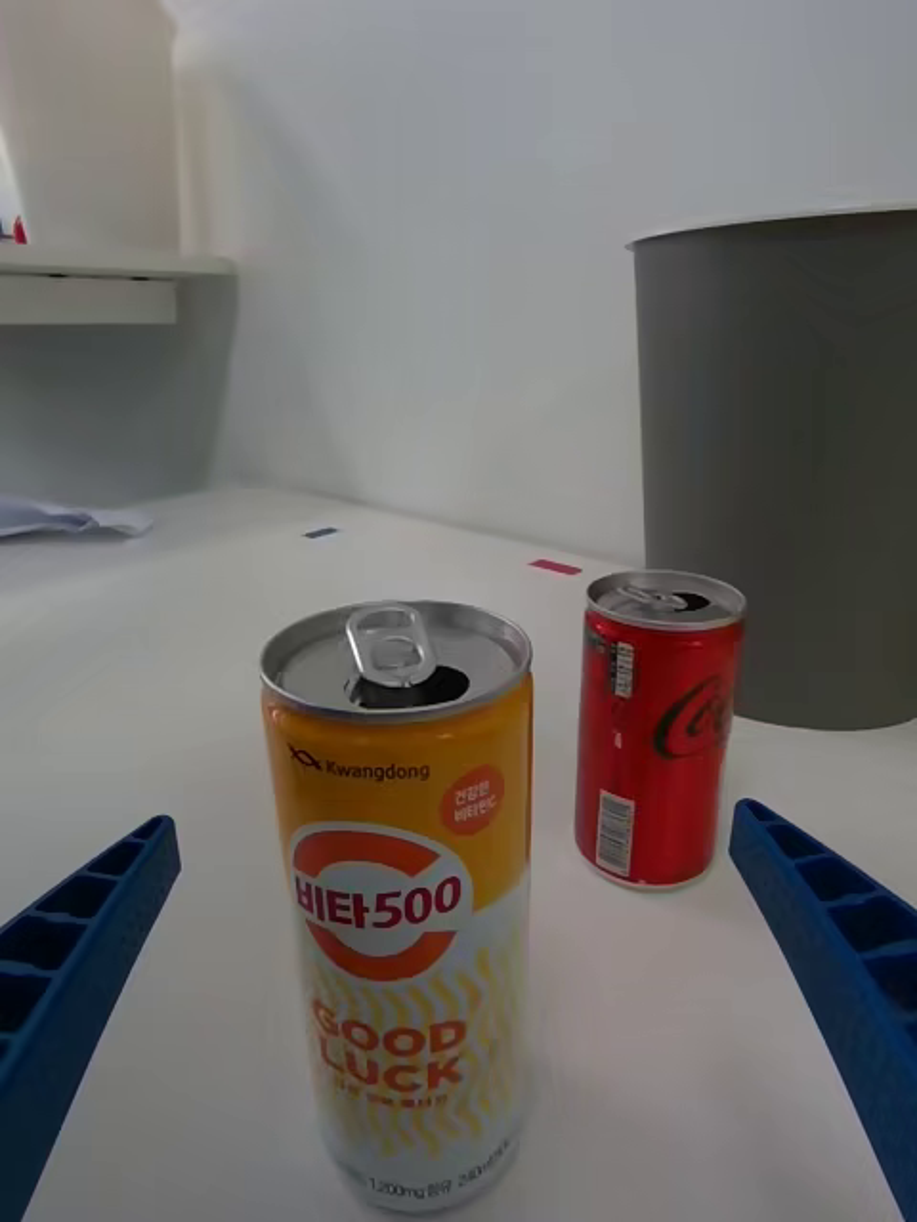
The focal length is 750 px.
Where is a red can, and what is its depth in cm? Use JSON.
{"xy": [658, 730], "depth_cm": 24.1}
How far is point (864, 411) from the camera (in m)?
0.31
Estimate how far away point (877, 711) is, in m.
0.37
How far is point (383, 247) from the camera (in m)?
0.74
